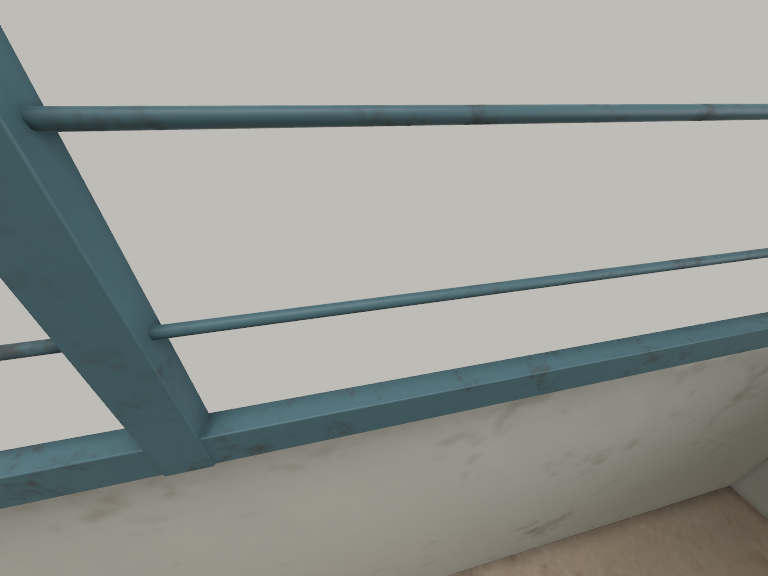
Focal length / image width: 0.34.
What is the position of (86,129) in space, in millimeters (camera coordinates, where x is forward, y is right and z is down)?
(158, -165, -88)

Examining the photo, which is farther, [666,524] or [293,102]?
[666,524]

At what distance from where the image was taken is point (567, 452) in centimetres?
60.0

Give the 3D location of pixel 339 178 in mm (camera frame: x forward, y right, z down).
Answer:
(217, -34, -83)

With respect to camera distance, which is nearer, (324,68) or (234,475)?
(324,68)

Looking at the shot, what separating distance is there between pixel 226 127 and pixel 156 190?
0.238 ft

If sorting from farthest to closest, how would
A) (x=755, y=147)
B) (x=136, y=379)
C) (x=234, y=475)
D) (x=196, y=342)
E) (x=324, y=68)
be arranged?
(x=234, y=475), (x=755, y=147), (x=196, y=342), (x=136, y=379), (x=324, y=68)

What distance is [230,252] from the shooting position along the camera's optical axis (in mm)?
228

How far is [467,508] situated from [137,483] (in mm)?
626

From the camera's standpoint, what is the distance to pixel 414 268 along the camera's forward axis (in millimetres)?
274

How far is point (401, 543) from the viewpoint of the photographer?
2.190 ft

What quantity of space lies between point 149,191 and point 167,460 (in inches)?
10.43

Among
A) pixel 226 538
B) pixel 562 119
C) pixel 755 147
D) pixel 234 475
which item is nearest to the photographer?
pixel 562 119

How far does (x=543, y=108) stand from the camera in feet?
0.666

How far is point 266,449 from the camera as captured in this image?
0.317 m

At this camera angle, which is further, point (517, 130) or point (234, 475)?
point (234, 475)

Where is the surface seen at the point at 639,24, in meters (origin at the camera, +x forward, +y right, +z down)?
(0.207, 0.185, -0.191)

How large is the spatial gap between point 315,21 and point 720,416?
110.1 centimetres

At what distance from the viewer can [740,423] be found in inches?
29.43

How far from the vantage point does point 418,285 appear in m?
0.285

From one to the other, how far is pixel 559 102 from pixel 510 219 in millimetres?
94

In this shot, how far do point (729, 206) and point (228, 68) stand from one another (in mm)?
507

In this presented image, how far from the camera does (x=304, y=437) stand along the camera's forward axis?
1.052 ft
